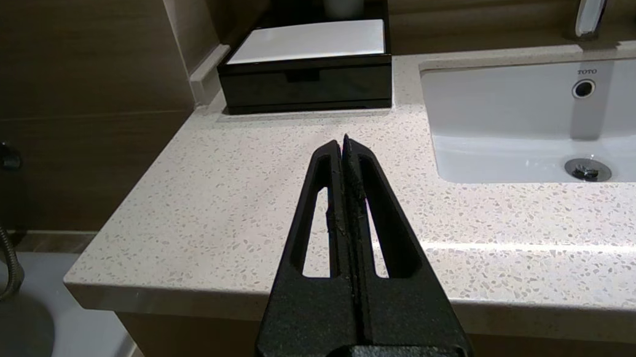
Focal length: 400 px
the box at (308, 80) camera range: 48.8 cm.
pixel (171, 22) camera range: 49.2 cm.
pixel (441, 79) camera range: 61.6 cm.
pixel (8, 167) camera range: 68.1 cm.
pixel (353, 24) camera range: 57.0 cm.
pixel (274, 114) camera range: 51.9 cm.
